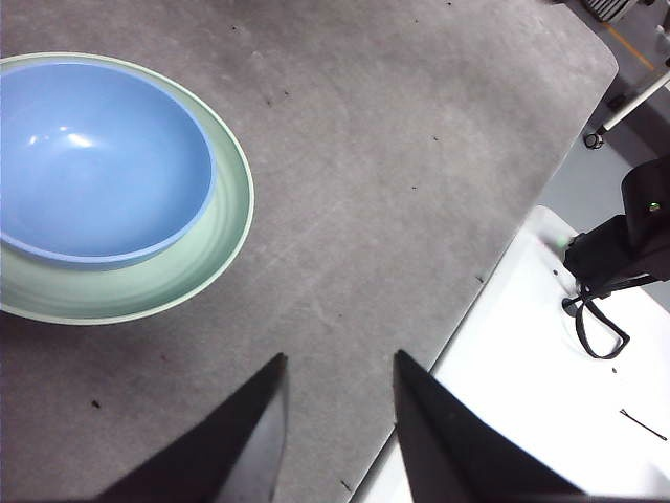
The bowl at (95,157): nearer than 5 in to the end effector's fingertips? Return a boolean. false
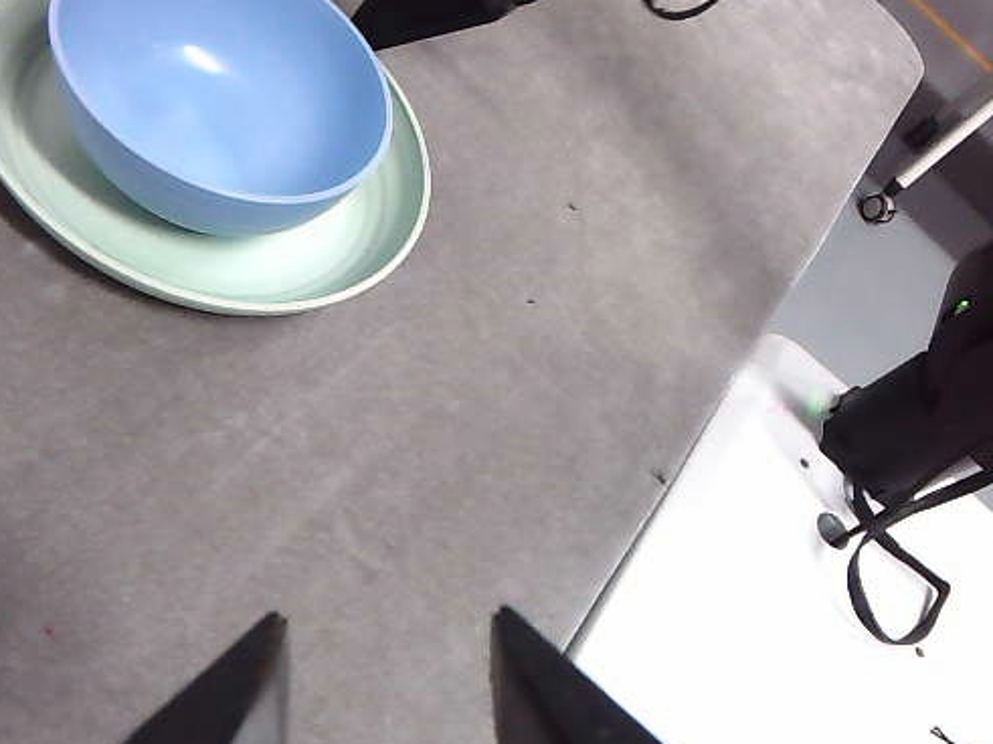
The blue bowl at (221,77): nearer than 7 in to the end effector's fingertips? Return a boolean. false
